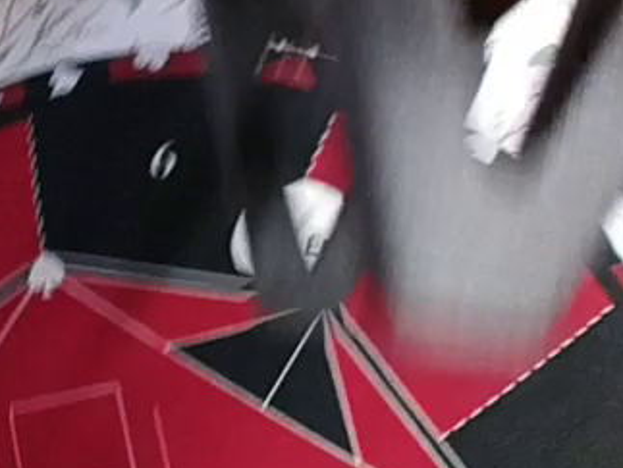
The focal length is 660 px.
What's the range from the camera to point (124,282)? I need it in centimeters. 24.6 cm.
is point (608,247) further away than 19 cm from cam Yes.
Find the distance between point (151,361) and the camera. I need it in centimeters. 23.6 cm.
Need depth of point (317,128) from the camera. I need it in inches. 10.6 in.
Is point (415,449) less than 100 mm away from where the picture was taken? No.
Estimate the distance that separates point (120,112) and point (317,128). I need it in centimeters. 8.5 cm.
